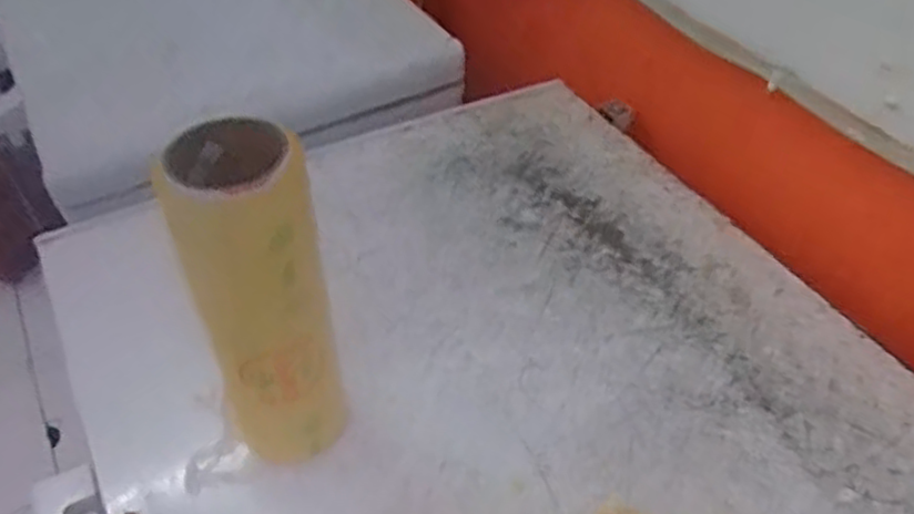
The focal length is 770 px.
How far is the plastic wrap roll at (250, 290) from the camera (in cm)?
63.8
